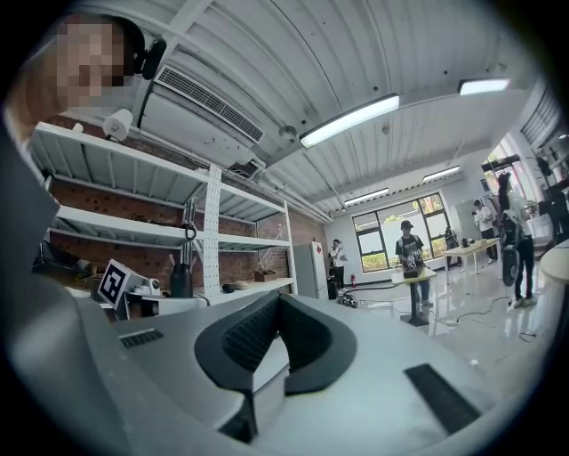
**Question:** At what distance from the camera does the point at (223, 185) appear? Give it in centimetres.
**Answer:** 99 centimetres

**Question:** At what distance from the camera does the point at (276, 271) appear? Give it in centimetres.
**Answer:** 221 centimetres

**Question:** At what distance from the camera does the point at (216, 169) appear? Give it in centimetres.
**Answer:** 92 centimetres

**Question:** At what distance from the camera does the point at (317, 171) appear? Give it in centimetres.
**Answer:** 248 centimetres

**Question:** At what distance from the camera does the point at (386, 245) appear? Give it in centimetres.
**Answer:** 383 centimetres

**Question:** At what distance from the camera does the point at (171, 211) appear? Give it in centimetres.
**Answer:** 108 centimetres

